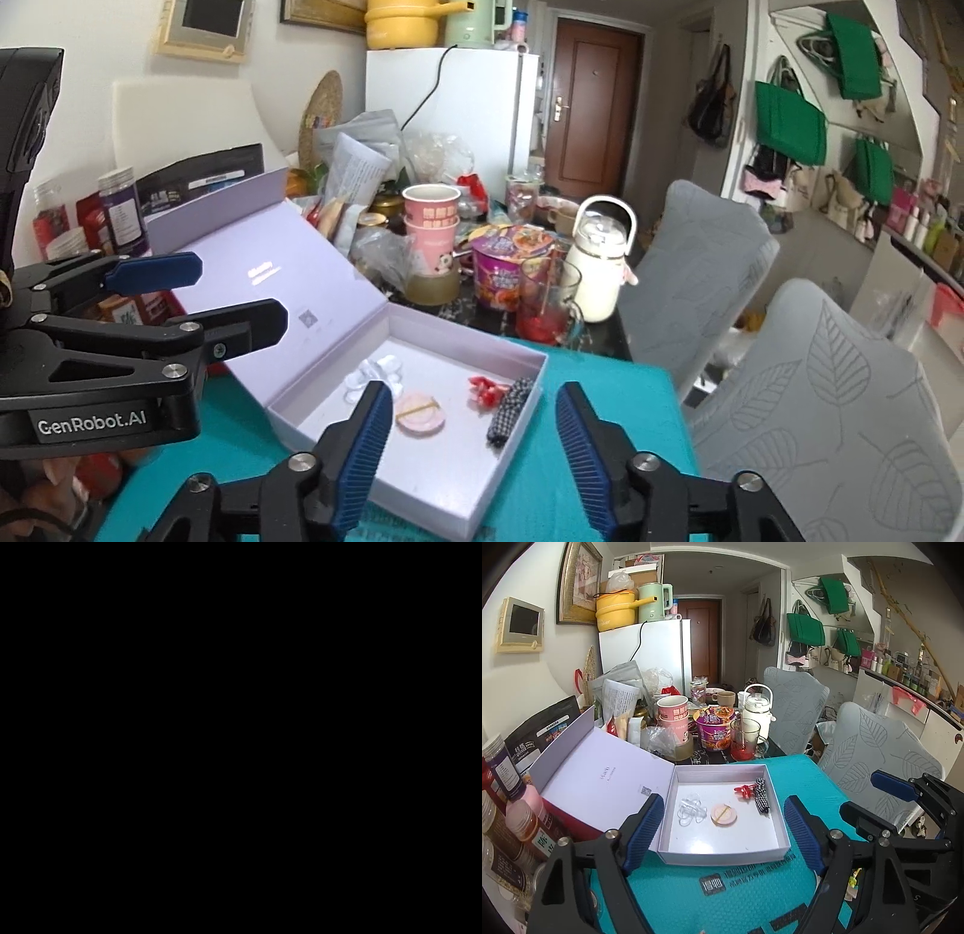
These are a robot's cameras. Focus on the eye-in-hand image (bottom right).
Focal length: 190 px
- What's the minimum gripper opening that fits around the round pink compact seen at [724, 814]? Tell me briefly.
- My estimate is 5.5 centimetres.
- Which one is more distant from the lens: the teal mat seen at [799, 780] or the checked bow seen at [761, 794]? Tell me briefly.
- I think the teal mat.
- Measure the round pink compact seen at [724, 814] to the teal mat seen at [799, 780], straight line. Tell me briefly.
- ~23.0 centimetres
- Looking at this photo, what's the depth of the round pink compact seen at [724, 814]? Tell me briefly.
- Estimated at 36.9 centimetres.
